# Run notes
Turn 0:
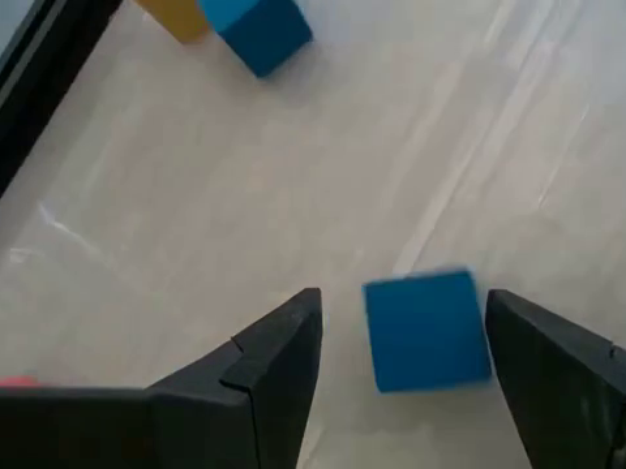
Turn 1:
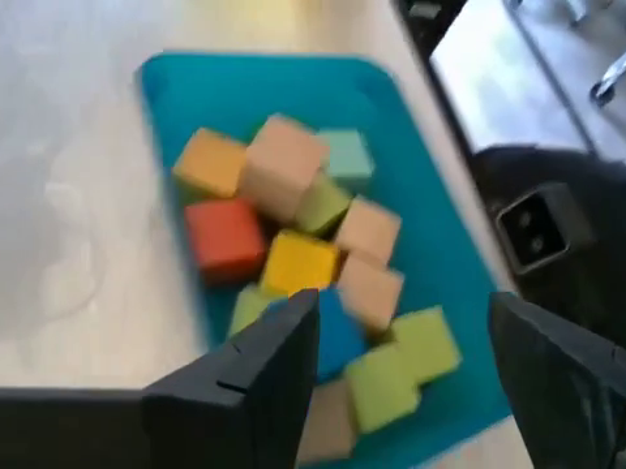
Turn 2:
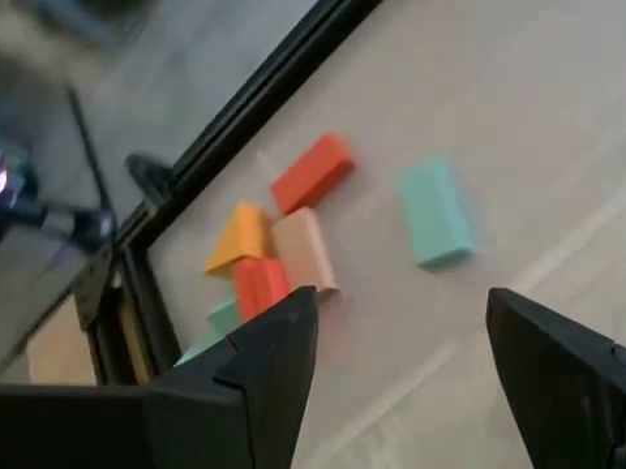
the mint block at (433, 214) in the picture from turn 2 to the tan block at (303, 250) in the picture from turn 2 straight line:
9.2 centimeters
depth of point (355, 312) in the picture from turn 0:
14.8 centimeters
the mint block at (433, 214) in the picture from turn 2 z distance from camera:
24.0 centimeters
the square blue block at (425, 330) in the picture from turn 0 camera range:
11.3 centimeters
